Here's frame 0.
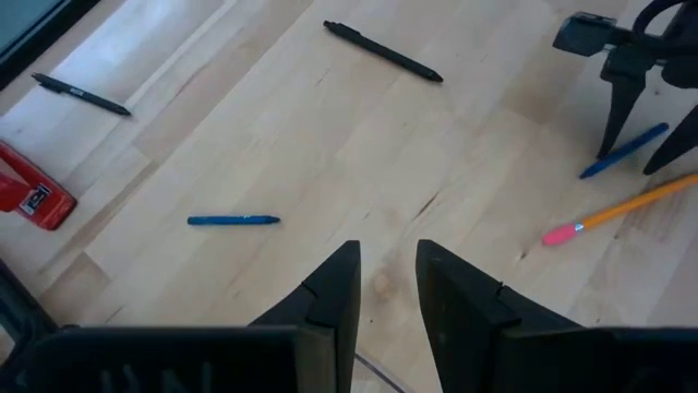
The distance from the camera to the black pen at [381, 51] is 36 cm.
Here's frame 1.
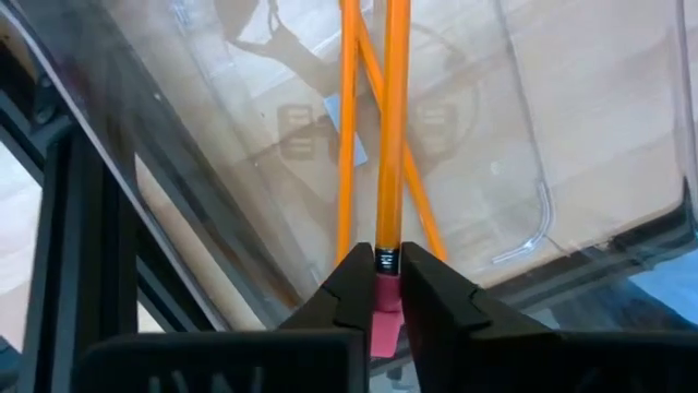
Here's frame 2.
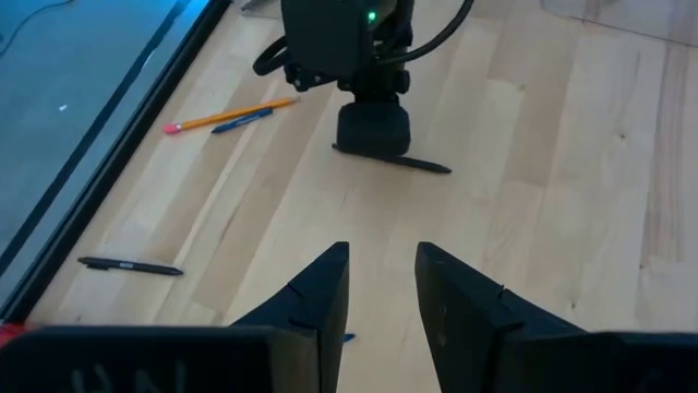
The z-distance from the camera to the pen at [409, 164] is 42 cm.
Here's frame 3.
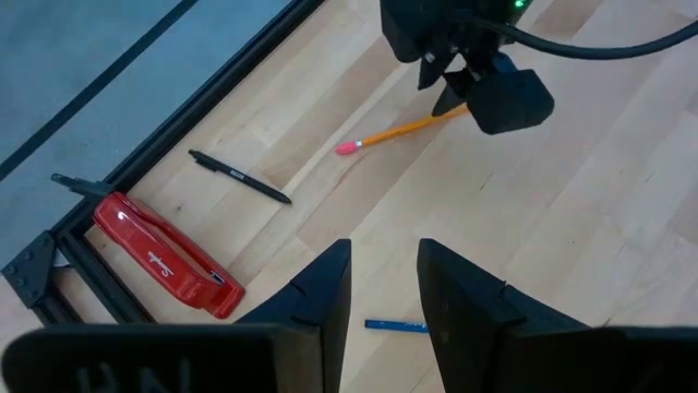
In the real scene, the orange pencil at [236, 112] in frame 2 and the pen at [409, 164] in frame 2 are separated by 25 cm, point to point.
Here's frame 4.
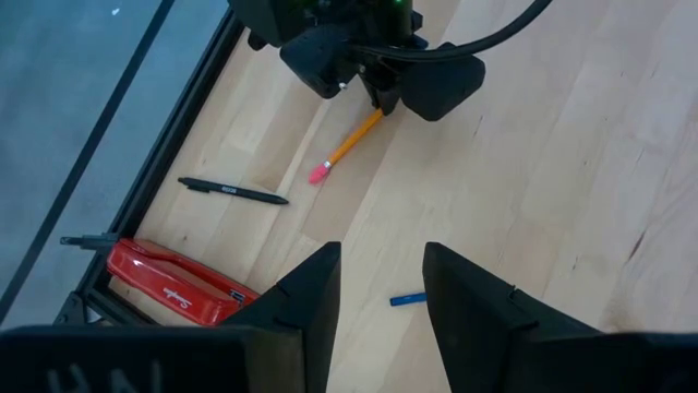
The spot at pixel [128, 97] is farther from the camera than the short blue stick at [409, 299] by 134 cm.
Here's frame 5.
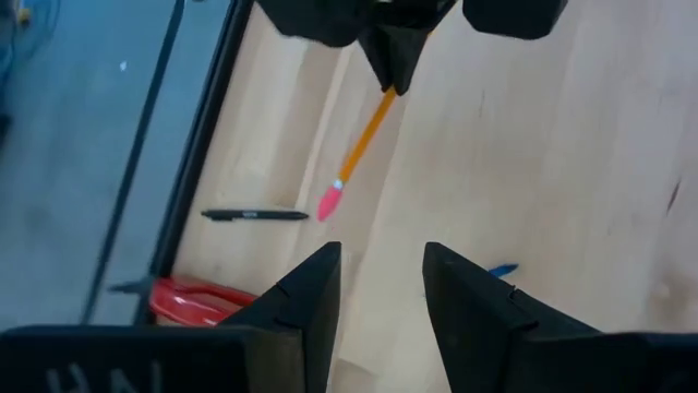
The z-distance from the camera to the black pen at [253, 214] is 41 cm.
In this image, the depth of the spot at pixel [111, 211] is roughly 178 cm.
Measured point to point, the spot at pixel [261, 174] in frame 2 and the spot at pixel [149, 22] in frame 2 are 216 cm apart.
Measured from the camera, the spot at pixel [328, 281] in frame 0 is 8 cm away.
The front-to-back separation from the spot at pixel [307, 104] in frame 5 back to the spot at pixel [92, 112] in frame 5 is 152 cm.
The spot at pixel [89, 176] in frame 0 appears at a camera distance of 36 cm.
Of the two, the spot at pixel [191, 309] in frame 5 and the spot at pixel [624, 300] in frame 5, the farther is the spot at pixel [191, 309] in frame 5.
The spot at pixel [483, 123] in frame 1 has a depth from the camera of 19 cm.
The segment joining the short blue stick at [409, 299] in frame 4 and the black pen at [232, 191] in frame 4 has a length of 23 cm.
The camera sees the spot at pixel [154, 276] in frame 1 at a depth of 20 cm.
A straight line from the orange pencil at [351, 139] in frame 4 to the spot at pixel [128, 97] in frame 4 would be 173 cm long.
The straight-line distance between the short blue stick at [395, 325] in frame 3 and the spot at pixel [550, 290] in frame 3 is 15 cm.
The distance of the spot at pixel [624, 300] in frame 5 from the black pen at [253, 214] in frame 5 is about 37 cm.
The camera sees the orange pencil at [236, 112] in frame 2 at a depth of 49 cm.
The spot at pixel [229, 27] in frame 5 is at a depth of 45 cm.
